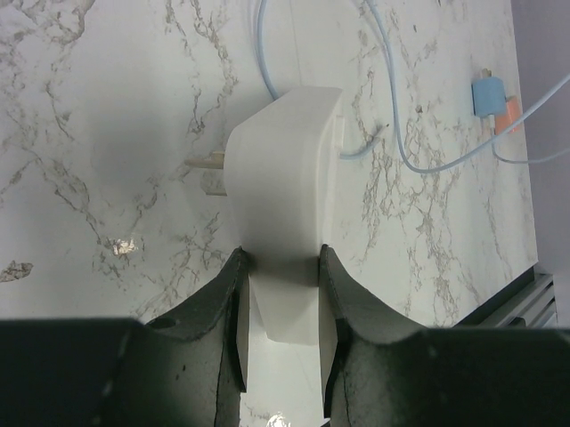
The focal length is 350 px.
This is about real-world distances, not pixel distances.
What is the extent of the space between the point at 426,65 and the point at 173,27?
0.908 ft

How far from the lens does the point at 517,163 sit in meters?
0.539

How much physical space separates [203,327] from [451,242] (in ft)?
1.179

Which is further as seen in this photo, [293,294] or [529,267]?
[529,267]

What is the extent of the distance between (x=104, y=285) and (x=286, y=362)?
0.119 metres

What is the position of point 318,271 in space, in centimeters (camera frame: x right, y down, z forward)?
(1.1, 2.2, 13.7)

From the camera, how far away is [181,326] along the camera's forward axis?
0.073 m

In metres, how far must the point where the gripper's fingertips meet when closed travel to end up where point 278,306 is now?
0.025

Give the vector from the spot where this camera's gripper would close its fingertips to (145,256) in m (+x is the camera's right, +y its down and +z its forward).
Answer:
(-0.067, 0.001, 0.015)

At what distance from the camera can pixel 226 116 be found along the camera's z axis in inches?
7.81

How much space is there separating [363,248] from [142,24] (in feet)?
0.674

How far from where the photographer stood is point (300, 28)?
0.794ft

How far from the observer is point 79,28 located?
5.96 inches

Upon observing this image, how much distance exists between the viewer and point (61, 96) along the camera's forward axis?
5.72 inches

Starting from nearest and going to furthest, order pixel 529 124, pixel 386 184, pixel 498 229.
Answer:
pixel 386 184 → pixel 498 229 → pixel 529 124

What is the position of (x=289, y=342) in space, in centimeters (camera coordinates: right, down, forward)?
(-0.1, 6.7, 18.4)

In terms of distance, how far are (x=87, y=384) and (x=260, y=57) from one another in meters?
0.216

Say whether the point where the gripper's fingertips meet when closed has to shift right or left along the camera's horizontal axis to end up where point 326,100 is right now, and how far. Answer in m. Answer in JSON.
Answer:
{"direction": "right", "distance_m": 0.020}

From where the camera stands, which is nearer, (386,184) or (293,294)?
(293,294)

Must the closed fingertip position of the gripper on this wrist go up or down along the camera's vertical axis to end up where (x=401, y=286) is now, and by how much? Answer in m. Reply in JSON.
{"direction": "down", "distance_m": 0.044}

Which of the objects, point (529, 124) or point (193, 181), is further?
point (529, 124)

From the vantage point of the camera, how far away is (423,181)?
342 millimetres

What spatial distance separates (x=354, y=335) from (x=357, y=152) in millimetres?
229

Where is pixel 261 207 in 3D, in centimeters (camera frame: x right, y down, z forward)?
(-1.0, -0.2, 11.7)

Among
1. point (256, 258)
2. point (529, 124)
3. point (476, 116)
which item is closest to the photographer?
point (256, 258)

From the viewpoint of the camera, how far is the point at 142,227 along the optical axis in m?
0.164

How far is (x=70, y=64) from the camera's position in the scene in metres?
0.148
